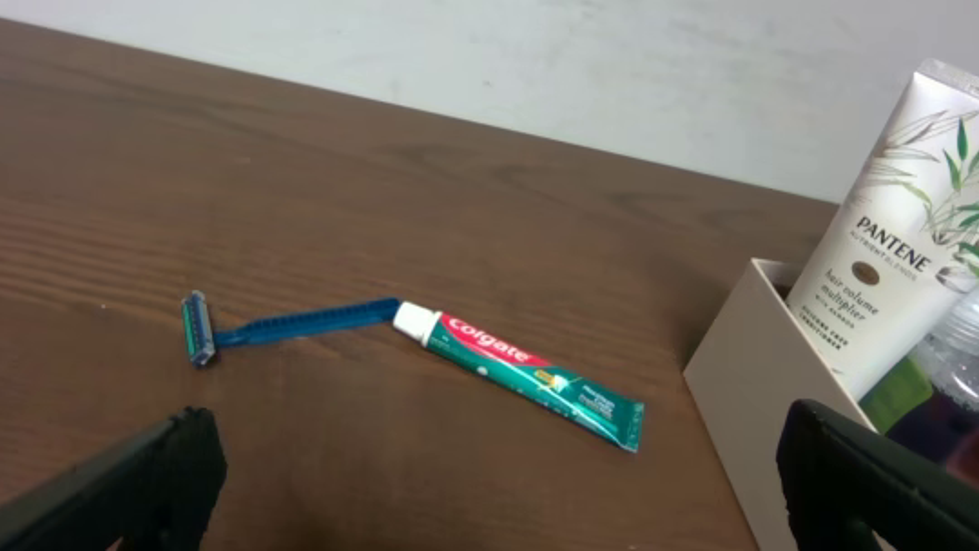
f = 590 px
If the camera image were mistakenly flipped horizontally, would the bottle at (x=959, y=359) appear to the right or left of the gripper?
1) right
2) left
2)
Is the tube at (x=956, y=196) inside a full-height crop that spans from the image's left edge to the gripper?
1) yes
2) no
2)
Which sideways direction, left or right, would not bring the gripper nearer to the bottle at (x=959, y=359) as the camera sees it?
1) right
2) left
2)
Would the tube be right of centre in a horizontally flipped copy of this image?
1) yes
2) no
2)
